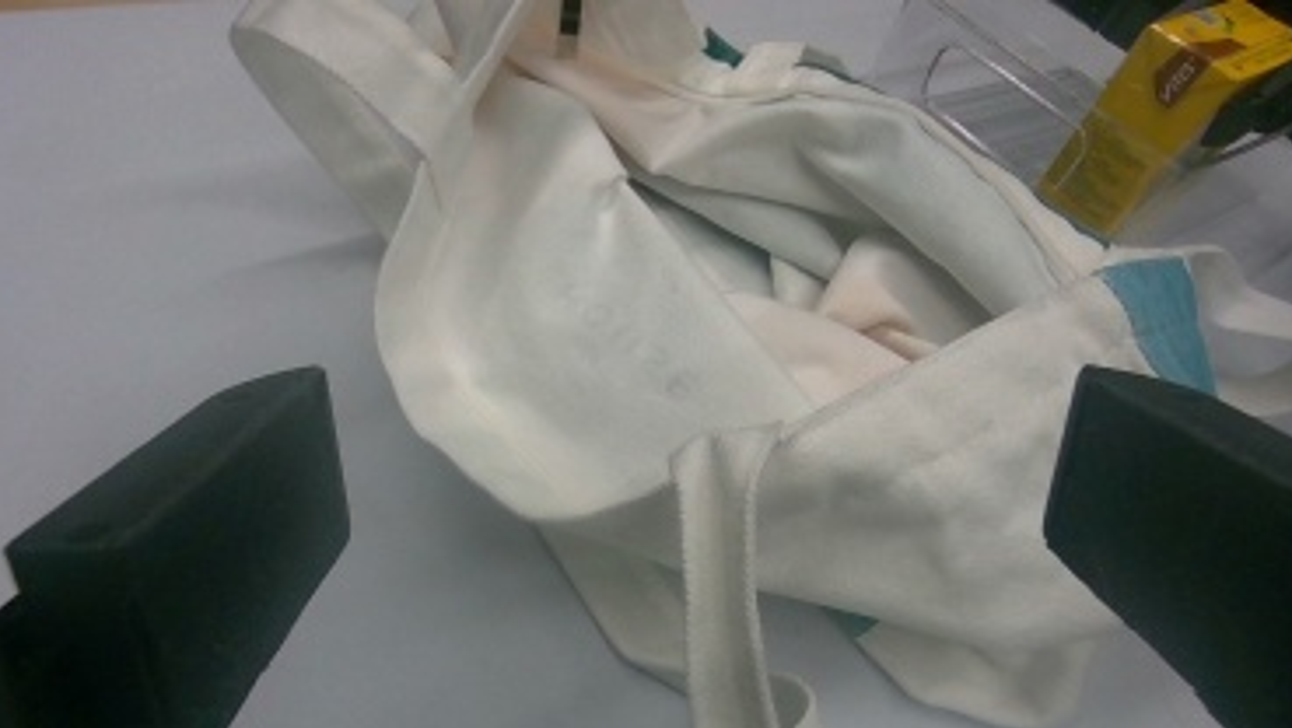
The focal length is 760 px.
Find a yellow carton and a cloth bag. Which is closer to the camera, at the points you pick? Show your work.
Yellow carton: pixel (1209, 50), depth ≈ 29.4 cm
Cloth bag: pixel (744, 320), depth ≈ 22.8 cm
Depths: 22.8 < 29.4
Closer: cloth bag
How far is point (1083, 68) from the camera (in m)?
0.543
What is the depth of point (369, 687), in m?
0.191
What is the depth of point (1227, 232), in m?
0.456
